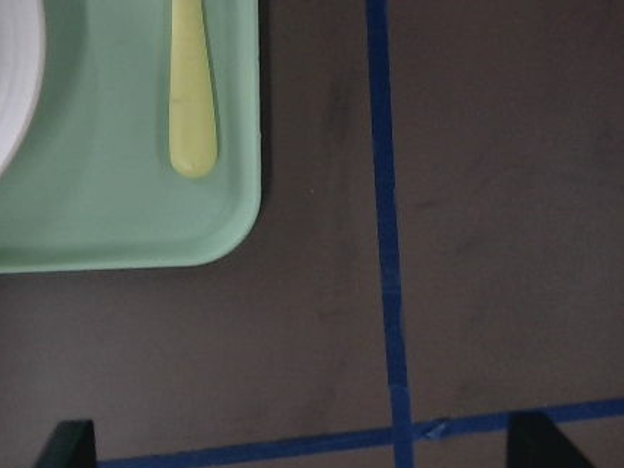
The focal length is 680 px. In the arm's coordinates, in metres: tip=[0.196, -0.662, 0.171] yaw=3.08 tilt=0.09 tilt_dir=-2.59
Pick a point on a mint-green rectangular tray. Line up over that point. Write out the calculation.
Mint-green rectangular tray: pixel (89, 197)
Going straight down, the gripper lands at: (248, 289)
Error right in the picture: about -0.074 m
Error up in the picture: about 0.049 m
Picture right, in the arm's axes = (cos(yaw), sin(yaw)) = (cos(3.08), sin(3.08)) = (-0.998, 0.062)
Picture up, in the arm's axes = (-sin(yaw), cos(yaw)) = (-0.062, -0.998)
Move = error right * picture right + error up * picture up = -0.074 * (-0.998, 0.062) + 0.049 * (-0.062, -0.998) = (0.071, -0.053) m
New position = tip + move = (0.196, -0.662) + (0.071, -0.053) = (0.267, -0.715) m
Length of the move = sqrt(0.071^2 + (-0.053)^2) = 0.089 m
Lined up before moving (within 0.02 m)? 0.089 >= 0.02, so no
